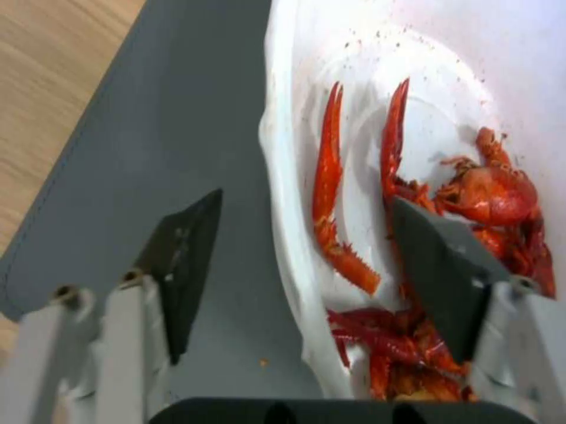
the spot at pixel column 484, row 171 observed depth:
0.169 m.
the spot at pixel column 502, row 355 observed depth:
0.081 m.
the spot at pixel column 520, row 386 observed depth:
0.075 m.
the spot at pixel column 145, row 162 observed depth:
0.155 m.
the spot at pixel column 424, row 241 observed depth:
0.112 m.
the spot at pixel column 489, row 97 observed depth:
0.183 m.
